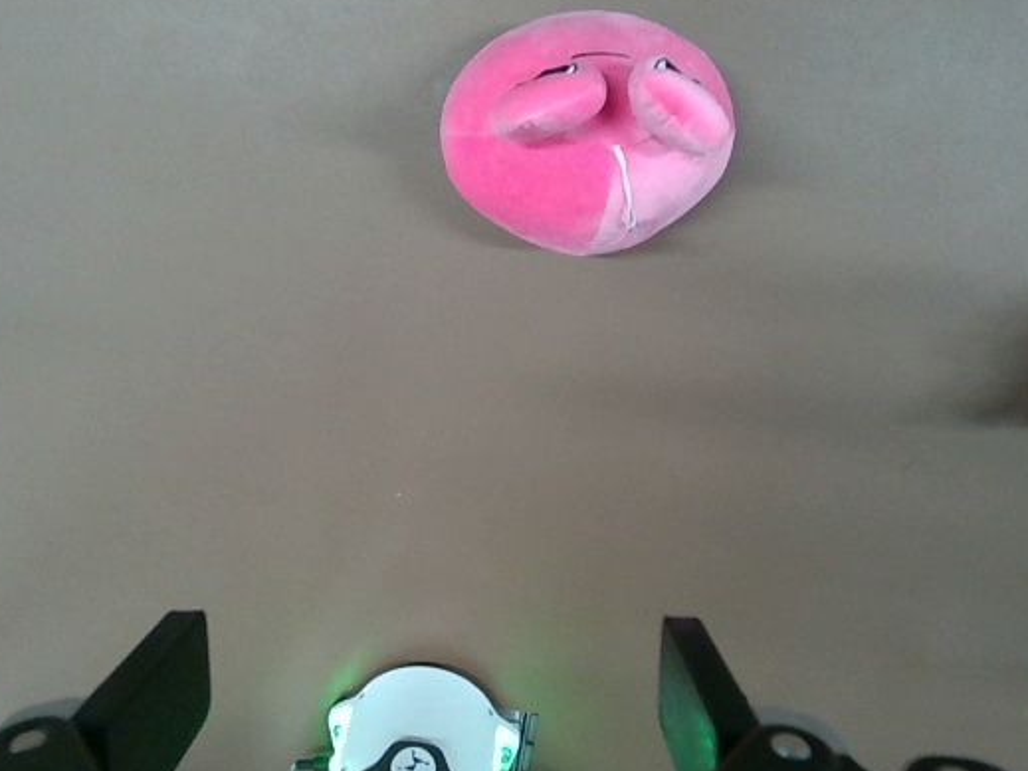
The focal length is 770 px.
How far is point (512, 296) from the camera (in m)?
0.60
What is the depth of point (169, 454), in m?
0.67
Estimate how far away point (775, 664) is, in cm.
69.0
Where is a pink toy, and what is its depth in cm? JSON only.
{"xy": [589, 119], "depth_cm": 41.6}
